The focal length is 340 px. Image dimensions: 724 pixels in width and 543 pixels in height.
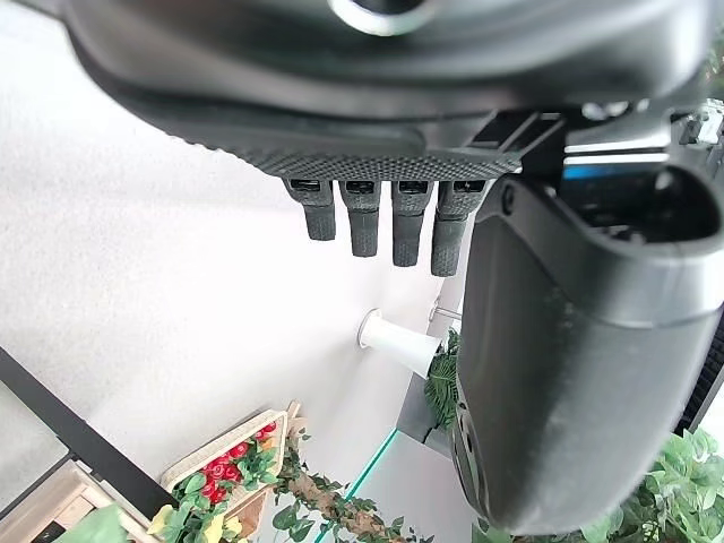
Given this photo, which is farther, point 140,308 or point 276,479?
point 276,479

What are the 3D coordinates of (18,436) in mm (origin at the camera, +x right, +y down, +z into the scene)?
(-651, 274, 605)

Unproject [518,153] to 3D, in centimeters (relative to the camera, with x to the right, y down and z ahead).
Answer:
(2.4, -2.3, 6.0)

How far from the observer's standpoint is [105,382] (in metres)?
0.719

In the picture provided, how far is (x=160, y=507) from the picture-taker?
0.358 meters

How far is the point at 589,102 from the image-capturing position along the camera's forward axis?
1.87 inches

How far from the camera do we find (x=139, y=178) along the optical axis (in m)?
0.651

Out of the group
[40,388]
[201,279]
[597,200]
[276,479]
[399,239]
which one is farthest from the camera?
[276,479]

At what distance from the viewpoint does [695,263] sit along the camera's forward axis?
4.5 centimetres

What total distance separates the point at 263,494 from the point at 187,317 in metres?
0.702

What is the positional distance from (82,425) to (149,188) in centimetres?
44.4

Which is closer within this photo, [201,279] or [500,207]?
[500,207]

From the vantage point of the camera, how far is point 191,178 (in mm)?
744

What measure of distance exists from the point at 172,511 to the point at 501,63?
454 millimetres

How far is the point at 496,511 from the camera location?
7.9 cm

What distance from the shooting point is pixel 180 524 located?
1.102 ft

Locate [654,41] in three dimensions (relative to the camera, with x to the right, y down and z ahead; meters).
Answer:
(0.032, -0.029, 0.041)

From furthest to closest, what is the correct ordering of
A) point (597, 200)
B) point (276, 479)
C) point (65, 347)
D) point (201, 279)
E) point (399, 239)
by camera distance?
point (276, 479), point (201, 279), point (65, 347), point (399, 239), point (597, 200)

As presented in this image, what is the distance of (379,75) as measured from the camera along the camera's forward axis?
47 millimetres

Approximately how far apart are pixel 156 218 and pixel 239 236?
223mm

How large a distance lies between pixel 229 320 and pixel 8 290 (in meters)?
0.484

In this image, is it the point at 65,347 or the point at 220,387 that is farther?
the point at 220,387

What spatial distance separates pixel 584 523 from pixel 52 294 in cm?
79.6
